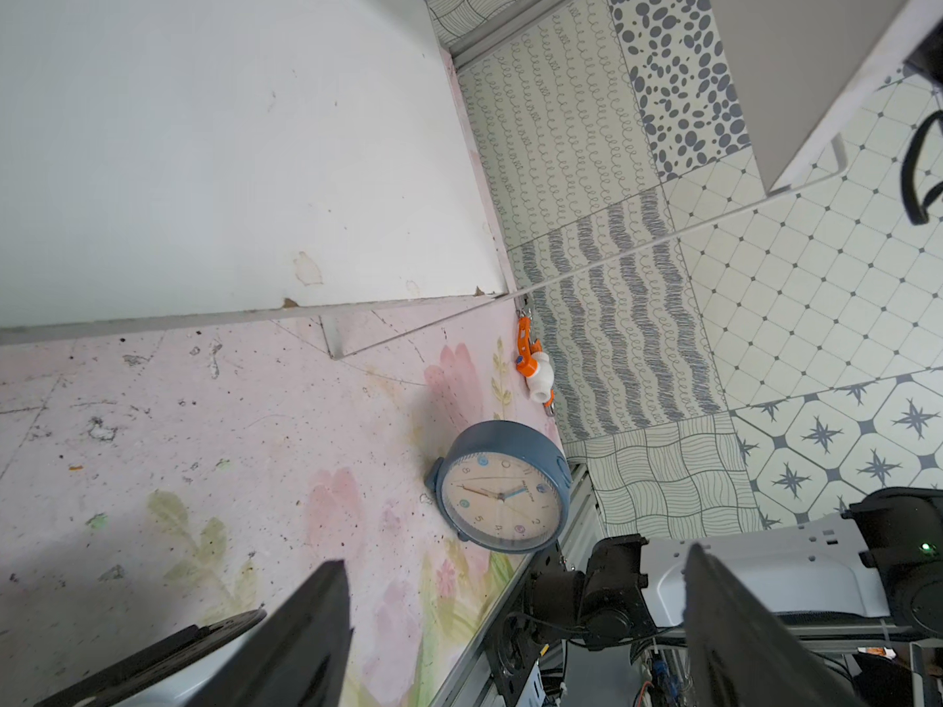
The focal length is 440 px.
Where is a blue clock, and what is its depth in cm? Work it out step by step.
Pixel: (499, 482)
Opposite edges: (436, 462), (568, 508)
Size in pixels = sqrt((568 - 436)^2 + (508 - 462)^2) = 140 px
Real size ≈ 12.4 cm
Depth = focal length * real size / size in pixels = 440 * 12.4 / 140 = 39.0 cm
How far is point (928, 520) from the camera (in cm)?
35.1
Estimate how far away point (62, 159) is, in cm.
10.0
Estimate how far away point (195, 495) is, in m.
0.249
